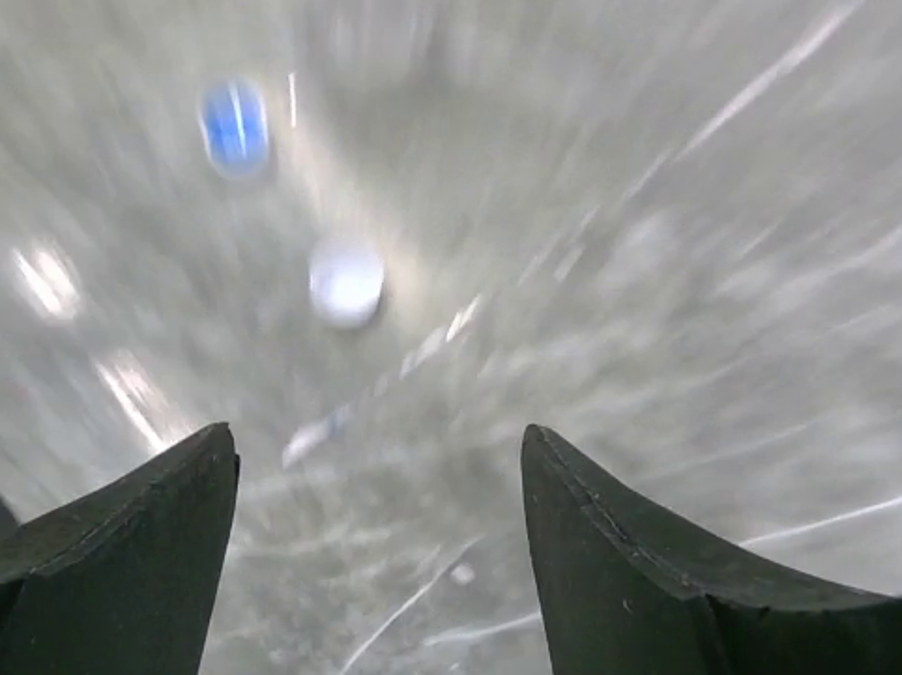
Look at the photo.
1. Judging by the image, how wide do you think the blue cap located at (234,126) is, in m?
Looks like 0.026 metres.
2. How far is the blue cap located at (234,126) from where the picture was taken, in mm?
It's 315 millimetres away.
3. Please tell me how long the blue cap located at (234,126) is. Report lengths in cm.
4.5 centimetres.
